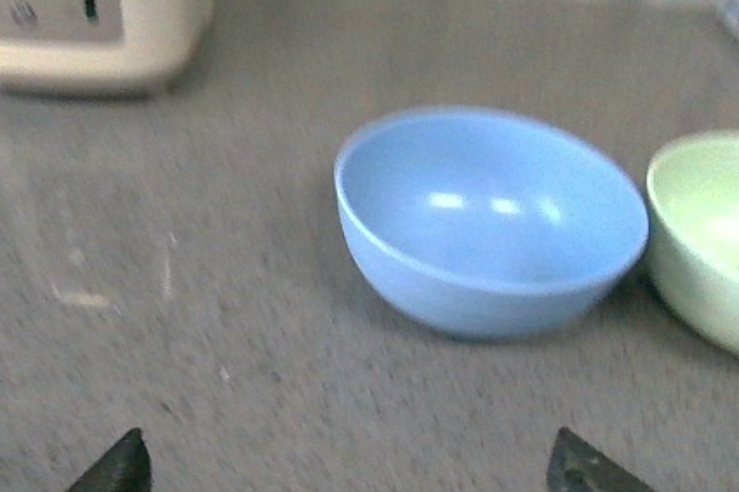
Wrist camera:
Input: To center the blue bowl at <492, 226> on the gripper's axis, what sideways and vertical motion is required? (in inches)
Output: right by 4.0 in; down by 2.8 in
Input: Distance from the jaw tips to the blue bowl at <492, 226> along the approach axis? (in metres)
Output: 0.248 m
